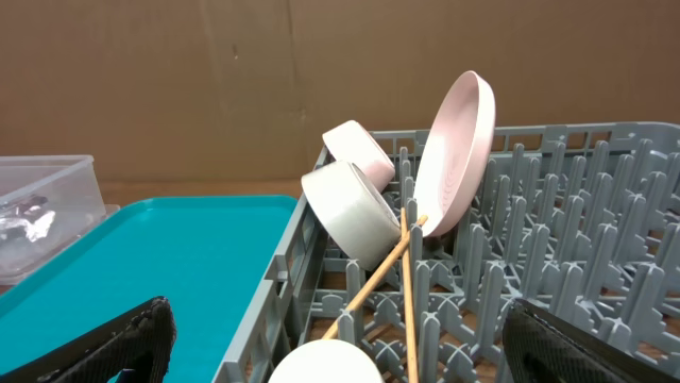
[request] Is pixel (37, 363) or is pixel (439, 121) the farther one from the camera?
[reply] pixel (439, 121)
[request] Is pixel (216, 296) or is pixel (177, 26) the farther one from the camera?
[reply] pixel (177, 26)
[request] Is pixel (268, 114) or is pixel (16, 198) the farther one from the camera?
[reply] pixel (268, 114)
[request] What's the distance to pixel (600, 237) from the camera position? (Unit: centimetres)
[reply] 28.3 cm
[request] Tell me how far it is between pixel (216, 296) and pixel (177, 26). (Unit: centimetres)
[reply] 45.6 cm
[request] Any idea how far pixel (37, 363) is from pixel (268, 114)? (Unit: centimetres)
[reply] 58.3 cm
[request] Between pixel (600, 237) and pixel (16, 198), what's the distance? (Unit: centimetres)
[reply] 61.9 cm
